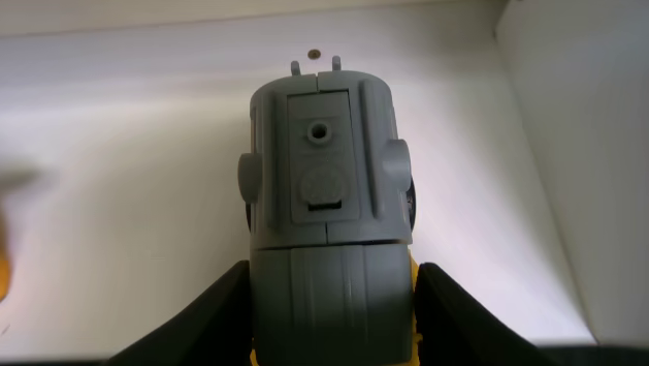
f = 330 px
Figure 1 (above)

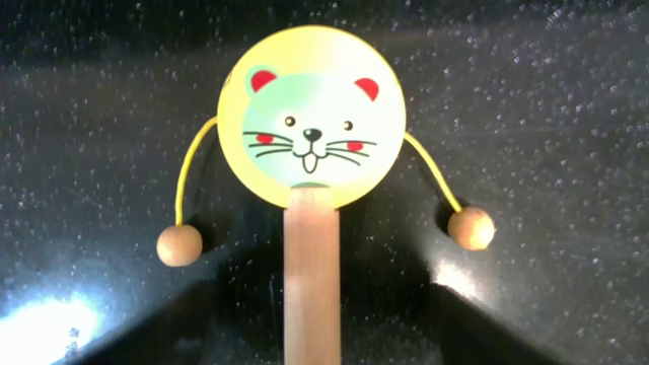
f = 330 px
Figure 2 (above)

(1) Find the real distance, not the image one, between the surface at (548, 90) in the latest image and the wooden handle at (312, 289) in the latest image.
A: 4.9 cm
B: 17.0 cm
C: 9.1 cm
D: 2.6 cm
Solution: C
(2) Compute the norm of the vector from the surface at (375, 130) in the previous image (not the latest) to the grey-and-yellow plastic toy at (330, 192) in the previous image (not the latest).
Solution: 2.1 cm
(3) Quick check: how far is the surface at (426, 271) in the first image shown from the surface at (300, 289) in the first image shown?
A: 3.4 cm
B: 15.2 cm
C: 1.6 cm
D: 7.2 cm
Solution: A
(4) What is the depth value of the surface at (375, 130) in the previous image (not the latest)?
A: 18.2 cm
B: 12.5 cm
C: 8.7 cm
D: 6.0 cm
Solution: C
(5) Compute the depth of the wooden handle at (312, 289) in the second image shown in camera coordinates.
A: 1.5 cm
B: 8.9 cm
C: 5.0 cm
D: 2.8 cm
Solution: B
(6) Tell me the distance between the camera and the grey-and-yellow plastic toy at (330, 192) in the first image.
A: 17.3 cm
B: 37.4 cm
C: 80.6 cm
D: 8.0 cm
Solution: D
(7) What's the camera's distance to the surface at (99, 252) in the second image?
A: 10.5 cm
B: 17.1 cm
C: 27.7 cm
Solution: A
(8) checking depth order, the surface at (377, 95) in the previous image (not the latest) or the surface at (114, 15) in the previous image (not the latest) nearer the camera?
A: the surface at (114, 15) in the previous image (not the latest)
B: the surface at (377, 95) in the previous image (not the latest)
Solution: B
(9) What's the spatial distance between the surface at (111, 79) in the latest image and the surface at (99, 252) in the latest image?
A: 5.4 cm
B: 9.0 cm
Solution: A
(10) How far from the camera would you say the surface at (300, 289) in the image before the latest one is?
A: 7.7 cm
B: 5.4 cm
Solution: A
